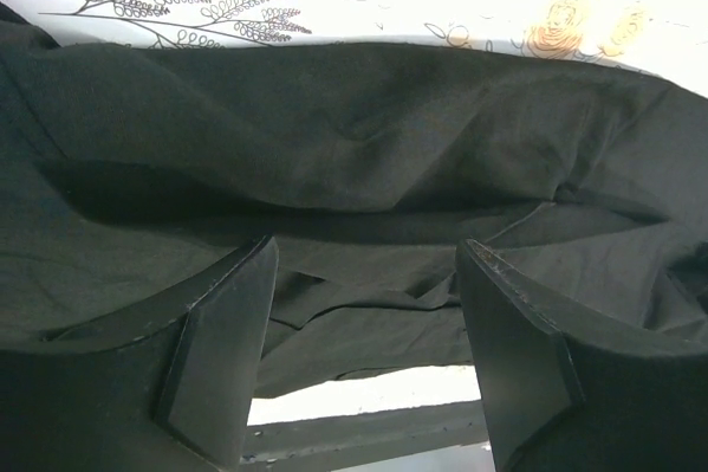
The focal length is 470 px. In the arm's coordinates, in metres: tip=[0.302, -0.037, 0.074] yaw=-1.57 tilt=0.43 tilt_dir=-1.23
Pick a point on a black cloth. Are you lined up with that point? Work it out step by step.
Black cloth: at (376, 155)
Spot straight below the gripper: (341, 207)
Offset right in the picture ~ 0.015 m
Offset up in the picture ~ 0.016 m
Picture right, in the arm's axes = (cos(yaw), sin(yaw)) = (cos(-1.57), sin(-1.57)) = (0.001, -1.000)
Picture up, in the arm's axes = (-sin(yaw), cos(yaw)) = (1.000, 0.001)
Move = offset right * picture right + offset up * picture up = 0.015 * (0.001, -1.000) + 0.016 * (1.000, 0.001) = (0.016, -0.015) m
Goal = tip + move = (0.302, -0.037) + (0.016, -0.015) = (0.318, -0.052) m
Distance to move = sqrt(0.016**2 + (-0.015)**2) = 0.022 m
Lined up (within 0.02 m)? 0.022 >= 0.02, so no
